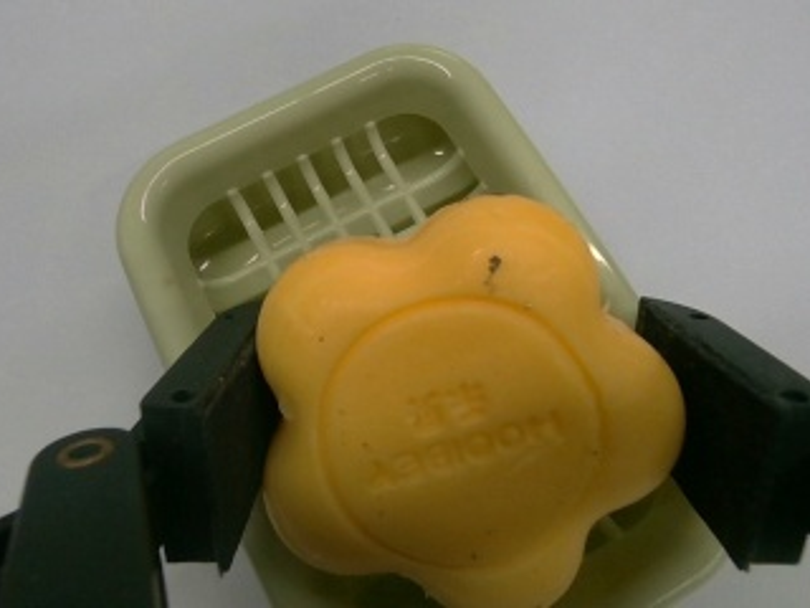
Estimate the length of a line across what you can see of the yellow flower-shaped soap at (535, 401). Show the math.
True size: about 5.4 cm
Opposite edges: (284, 410), (678, 396)
Size in the image = sqrt((678 - 284)^2 + (410 - 396)^2) = 394 px
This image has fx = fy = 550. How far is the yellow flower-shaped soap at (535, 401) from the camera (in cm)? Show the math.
Distance = focal length * true size / size in the image = 550 * 5.4 / 394 = 7.5 cm
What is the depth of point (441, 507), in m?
0.071
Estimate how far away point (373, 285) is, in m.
0.071
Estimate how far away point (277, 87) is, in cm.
15.2
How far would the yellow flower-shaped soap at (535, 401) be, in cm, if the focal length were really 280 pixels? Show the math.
Distance = focal length * true size / size in the image = 280 * 5.4 / 394 = 3.8 cm
